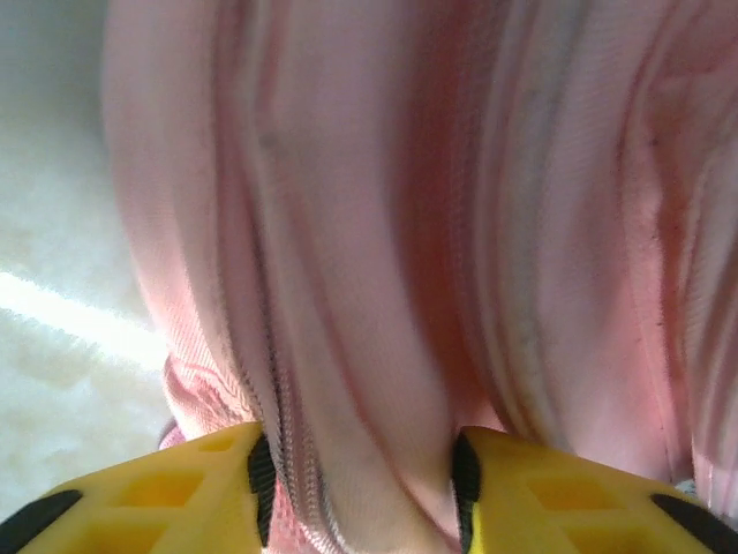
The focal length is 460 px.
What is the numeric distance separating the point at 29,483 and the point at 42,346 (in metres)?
0.053

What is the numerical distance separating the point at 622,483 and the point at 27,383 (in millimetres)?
149

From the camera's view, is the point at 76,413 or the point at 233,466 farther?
the point at 76,413

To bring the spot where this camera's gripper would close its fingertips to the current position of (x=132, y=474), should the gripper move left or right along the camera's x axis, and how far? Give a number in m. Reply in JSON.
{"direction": "left", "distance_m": 0.036}

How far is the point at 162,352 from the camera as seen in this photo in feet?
0.483

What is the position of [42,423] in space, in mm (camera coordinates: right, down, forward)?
(-98, 43, 137)

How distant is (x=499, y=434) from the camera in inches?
3.32

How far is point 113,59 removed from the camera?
100mm

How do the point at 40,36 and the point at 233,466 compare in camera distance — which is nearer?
the point at 233,466

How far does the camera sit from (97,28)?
99mm

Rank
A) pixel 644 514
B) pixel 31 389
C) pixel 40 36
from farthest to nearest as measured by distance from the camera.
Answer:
pixel 31 389, pixel 40 36, pixel 644 514

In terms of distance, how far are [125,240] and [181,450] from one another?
0.231ft

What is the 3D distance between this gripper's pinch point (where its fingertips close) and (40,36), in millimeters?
110

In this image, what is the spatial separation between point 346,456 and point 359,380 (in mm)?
13

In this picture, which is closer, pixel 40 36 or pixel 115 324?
pixel 40 36

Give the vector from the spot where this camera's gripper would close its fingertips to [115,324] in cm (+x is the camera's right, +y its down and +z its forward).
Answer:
(-7.4, -2.1, 4.1)

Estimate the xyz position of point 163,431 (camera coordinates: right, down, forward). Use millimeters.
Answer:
(-71, 54, 162)

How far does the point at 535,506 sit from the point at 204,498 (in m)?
0.046

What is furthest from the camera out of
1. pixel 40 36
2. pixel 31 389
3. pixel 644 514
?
pixel 31 389

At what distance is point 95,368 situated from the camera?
0.138 metres

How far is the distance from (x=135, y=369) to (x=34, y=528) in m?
0.094

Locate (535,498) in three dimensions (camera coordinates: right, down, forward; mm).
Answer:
(25, 31, 65)

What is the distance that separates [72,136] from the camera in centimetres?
10.6

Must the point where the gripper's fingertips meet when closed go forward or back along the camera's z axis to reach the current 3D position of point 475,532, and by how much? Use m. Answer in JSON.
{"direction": "back", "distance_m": 0.018}

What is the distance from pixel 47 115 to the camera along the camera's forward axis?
102 mm

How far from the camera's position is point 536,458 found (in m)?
0.075

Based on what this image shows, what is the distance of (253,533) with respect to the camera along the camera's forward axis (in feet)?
0.245
